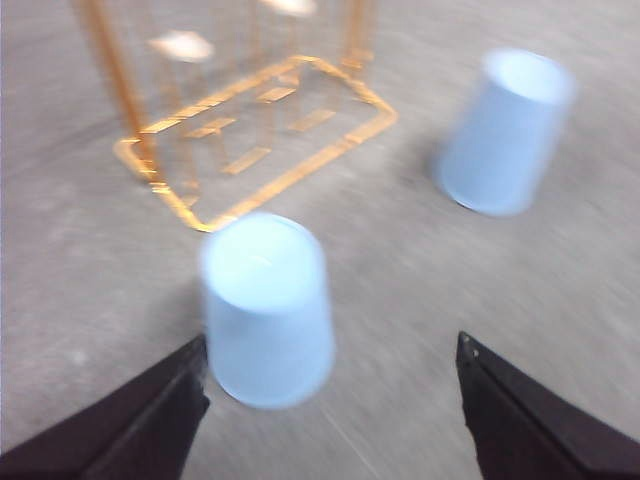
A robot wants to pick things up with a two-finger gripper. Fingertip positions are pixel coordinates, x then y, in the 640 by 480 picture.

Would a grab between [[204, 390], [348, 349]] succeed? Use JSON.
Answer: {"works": false, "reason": "slips"}

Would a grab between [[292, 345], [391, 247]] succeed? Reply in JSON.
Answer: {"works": false, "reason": "finger_hits_object"}

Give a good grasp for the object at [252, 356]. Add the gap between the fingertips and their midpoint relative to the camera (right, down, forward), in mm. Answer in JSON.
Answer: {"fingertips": [[187, 316], [339, 294]], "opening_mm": 81, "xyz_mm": [-36, 36, 244]}

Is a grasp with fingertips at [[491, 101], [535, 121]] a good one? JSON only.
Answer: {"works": false, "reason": "too_narrow"}

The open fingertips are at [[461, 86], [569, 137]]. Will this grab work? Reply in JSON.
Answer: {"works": true}

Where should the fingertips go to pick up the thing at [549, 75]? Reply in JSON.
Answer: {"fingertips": [[459, 93], [566, 134]]}

